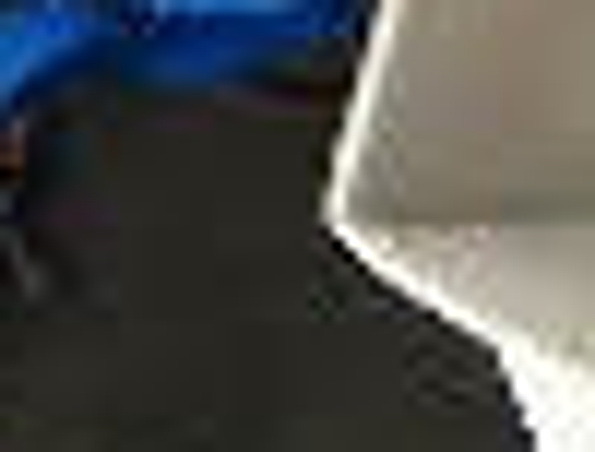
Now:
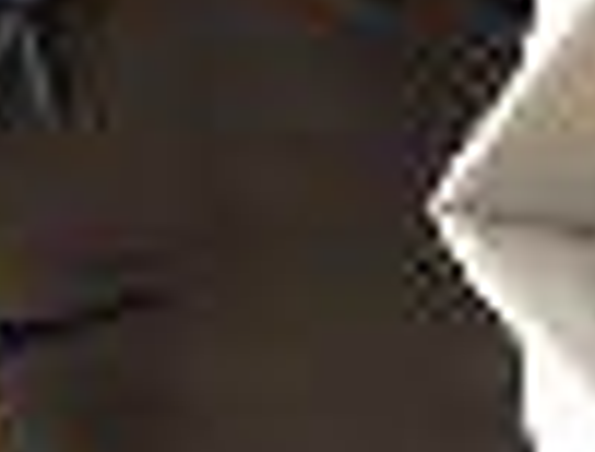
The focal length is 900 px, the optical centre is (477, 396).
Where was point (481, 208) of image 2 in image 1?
[382, 210]
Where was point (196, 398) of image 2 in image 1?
out of view
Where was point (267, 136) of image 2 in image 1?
[260, 268]
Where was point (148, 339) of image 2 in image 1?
out of view
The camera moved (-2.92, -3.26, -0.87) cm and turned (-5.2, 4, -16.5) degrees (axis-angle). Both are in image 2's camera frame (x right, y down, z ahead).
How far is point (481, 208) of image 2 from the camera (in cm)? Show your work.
In image 1: (382, 210)
Lens distortion: small
Without the rotation = (382, 210) rotated by (5.2, -4, 16.5) degrees = (386, 93)
Disparity in y = 93 - 208 = -115 px
Pixels from centre = 93 - 396 = -303 px
Depth = (focal length * move down - pixels from centre * move ahead) / disparity = (900 * (-3.26) - (-303) * (-0.87)) / (-115) = (-2934 - 263.61) / (-115) = -3197.61 / (-115) = 27.8 cm
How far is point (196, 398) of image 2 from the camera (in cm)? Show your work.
In image 1: out of view, so can't triangulate
Depth ~ 195.0 cm
